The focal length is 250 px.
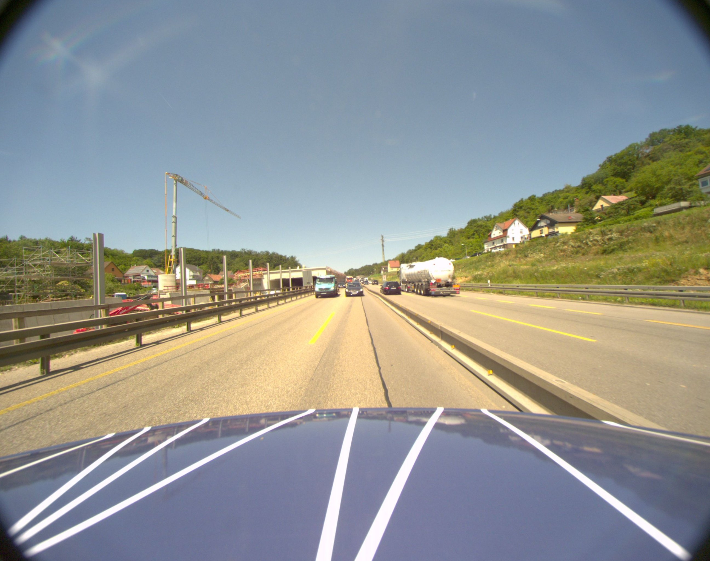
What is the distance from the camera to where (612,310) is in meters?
11.2

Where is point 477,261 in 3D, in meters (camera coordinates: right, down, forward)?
(30.32, -5.46, 62.53)

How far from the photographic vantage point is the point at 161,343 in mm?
7545

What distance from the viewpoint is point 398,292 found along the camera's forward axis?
78.7ft

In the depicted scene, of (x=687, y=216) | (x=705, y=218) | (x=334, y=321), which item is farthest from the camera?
(x=687, y=216)

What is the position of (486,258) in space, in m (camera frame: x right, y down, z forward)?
(29.86, -5.60, 57.14)

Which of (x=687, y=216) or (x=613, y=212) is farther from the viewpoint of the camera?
(x=613, y=212)

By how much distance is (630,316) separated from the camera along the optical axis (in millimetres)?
9468

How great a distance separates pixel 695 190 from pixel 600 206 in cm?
3005

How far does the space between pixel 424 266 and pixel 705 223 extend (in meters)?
31.0

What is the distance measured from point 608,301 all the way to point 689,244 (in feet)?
82.0

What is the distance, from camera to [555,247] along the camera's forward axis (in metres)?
41.5

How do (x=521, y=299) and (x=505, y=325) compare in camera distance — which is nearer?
(x=505, y=325)

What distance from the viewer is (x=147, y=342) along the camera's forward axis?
7.85m

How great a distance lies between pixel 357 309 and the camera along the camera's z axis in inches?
561

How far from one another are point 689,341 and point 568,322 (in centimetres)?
278

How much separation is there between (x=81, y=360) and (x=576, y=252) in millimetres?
50194

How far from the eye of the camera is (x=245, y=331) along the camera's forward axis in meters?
9.04

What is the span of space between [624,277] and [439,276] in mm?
11615

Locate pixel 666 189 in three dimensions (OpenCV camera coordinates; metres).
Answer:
(62.36, -18.83, 50.23)

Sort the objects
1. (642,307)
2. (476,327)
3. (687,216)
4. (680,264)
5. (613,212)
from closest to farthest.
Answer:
(476,327) < (642,307) < (680,264) < (687,216) < (613,212)

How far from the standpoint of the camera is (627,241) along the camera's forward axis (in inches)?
1238
